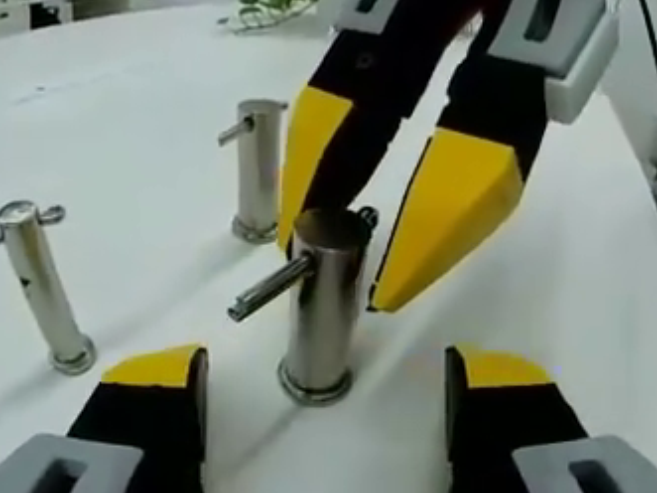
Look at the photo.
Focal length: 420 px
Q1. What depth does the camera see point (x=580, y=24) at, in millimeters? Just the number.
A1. 79

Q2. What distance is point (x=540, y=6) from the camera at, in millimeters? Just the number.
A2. 87

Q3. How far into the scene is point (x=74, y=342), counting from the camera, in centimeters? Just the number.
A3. 12.5

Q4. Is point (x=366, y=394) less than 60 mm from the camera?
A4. no

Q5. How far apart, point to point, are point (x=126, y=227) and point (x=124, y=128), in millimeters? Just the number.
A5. 141

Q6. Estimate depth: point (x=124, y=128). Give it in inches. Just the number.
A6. 11.7

